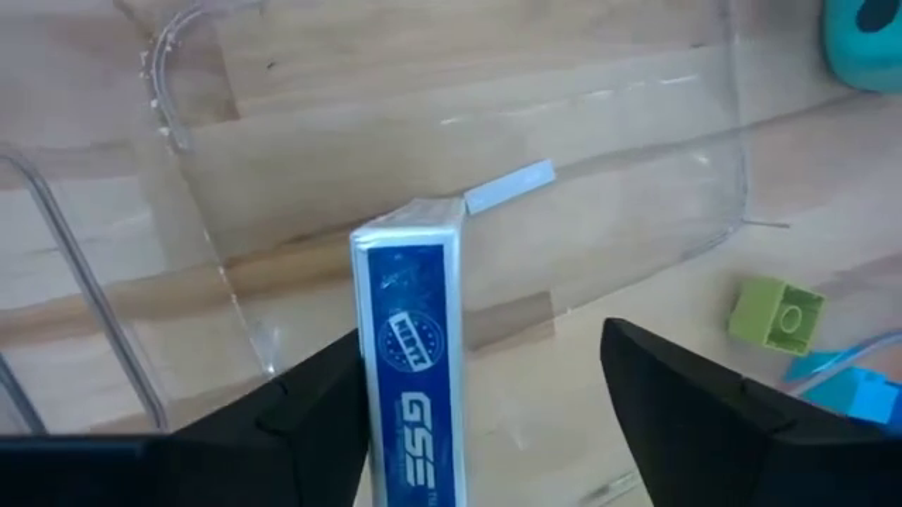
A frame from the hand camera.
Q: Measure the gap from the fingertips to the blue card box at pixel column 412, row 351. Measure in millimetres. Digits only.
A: 34
